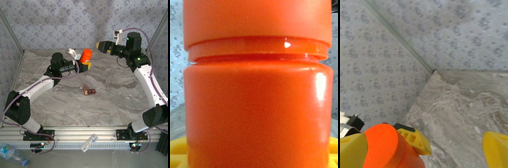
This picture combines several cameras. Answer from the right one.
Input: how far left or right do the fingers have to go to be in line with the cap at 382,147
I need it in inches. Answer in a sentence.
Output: The lateral offset of the cap at 382,147 from the gripper fingertips is 1.6 in to the left.
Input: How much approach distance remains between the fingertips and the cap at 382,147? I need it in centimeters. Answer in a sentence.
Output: The approach depth from the fingertips to the cap at 382,147 is about 2.9 cm.
